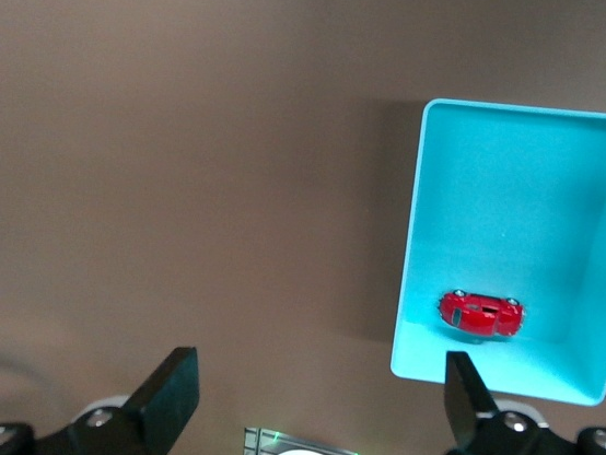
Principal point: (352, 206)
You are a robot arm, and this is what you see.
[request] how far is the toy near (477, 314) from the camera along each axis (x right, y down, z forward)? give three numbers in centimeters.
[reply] 14.8, 12.8, 50.0
